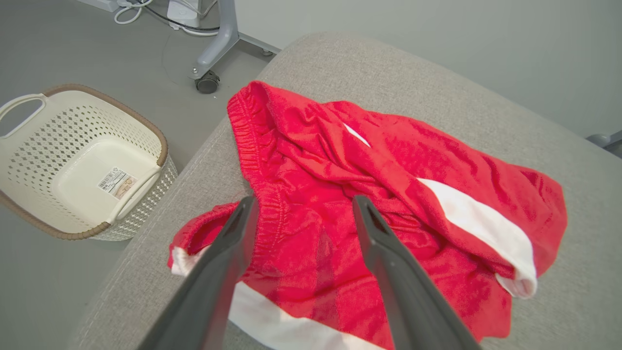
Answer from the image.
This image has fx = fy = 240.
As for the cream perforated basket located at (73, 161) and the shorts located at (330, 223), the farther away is the cream perforated basket.
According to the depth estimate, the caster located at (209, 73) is 66 cm from the camera.
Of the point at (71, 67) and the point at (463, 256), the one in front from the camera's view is the point at (463, 256).
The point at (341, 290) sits 15 cm from the camera.
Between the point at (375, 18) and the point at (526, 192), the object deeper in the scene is the point at (375, 18).
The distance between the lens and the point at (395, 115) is 23 cm.
